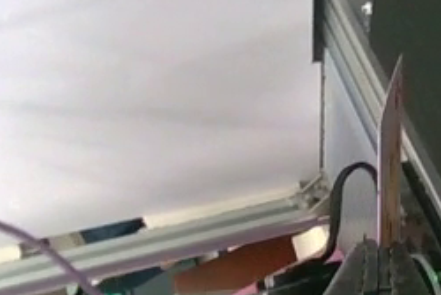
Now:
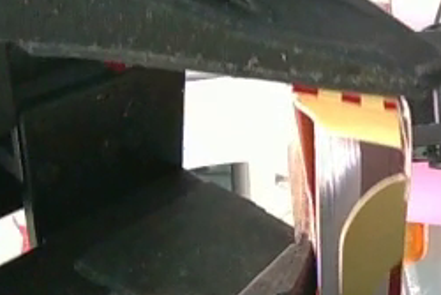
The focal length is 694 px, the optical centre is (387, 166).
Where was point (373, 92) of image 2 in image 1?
moved
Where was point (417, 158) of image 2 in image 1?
out of view
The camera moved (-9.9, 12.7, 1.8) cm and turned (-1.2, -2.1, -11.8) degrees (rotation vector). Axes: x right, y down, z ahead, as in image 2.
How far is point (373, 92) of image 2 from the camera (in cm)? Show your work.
In image 1: it moved, so can't triangulate
Depth ≈ 13.6 cm
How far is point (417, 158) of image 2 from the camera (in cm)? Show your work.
In image 1: out of view, so can't triangulate
Depth ≈ 42.8 cm
